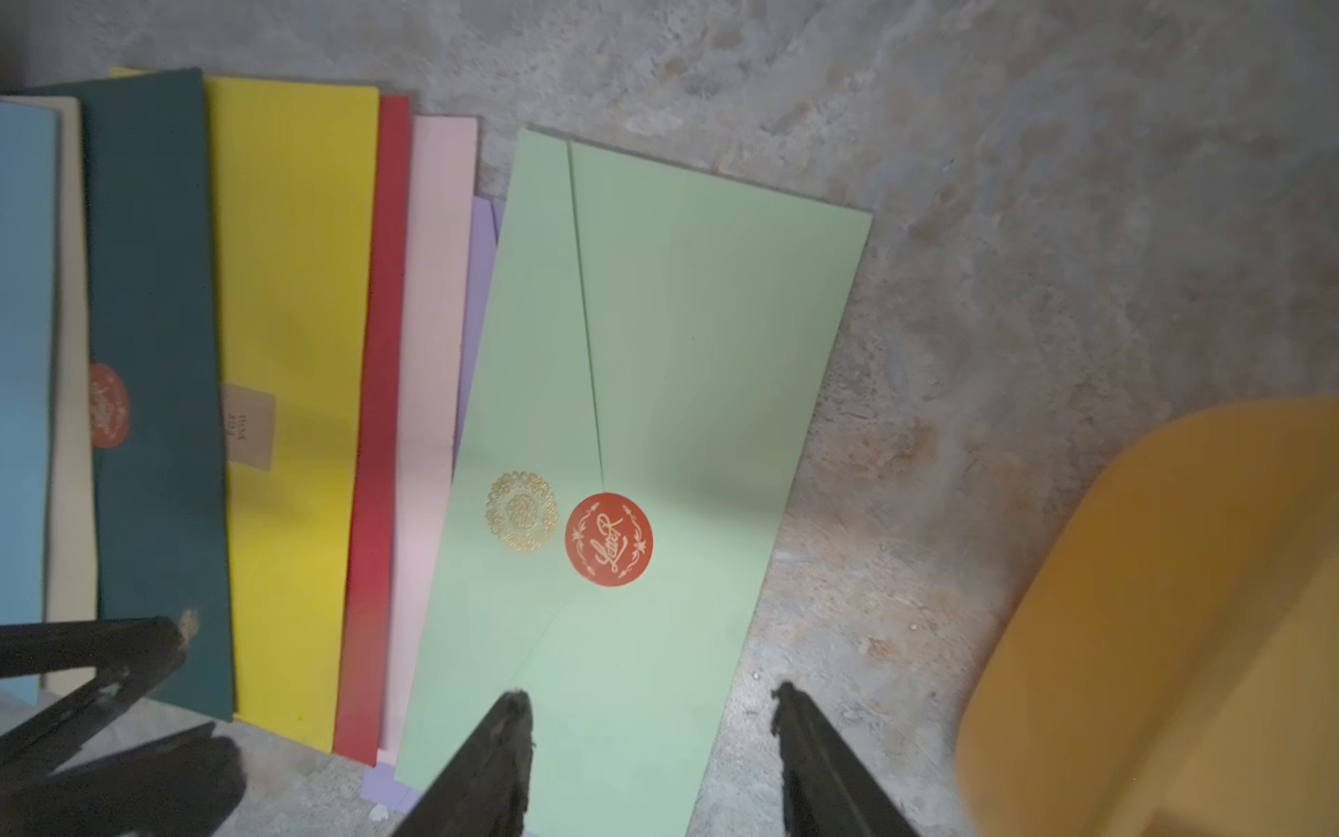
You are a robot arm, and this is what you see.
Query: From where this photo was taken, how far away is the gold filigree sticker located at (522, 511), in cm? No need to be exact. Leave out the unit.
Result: 17
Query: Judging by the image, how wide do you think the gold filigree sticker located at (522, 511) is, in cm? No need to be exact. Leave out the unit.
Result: 3
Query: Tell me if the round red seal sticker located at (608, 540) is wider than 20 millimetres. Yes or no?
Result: Yes
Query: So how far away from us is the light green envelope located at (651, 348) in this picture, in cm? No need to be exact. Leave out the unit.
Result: 16
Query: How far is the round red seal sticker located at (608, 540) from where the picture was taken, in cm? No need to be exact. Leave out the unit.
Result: 16
